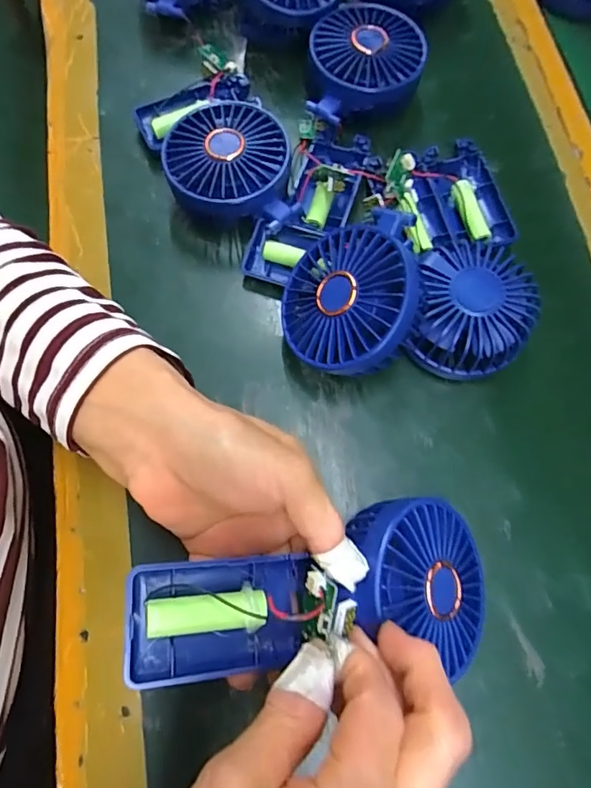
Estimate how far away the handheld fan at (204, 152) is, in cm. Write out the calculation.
Edges: (187, 86), (259, 214)
Real size ≈ 10.7 cm
Size in the image = √((259 - 187)² + (214 - 86)²) = 147 px
Focal length ≈ 480 px
Depth = focal length × real size / size in the image = 480 × 10.7 / 147 = 34.9 cm
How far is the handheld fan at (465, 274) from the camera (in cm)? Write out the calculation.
Edges: (470, 141), (458, 381)
Real size ≈ 16.4 cm
Size in the image = √((470 - 458)² + (381 - 141)²) = 240 px
Depth = focal length × real size / size in the image = 480 × 16.4 / 240 = 32.8 cm
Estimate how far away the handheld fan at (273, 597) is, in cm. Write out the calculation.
Edges: (125, 597), (484, 588)
Real size ≈ 15.9 cm
Size in the image = √((484 - 125)² + (597 - 588)²) = 359 px
Depth = focal length × real size / size in the image = 480 × 15.9 / 359 = 21.3 cm
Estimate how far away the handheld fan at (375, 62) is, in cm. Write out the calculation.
Edges: (367, 3), (367, 114)
Real size ≈ 8.5 cm
Size in the image = 114 - 3 = 111 px
Depth = focal length × real size / size in the image = 480 × 8.5 / 111 = 36.8 cm
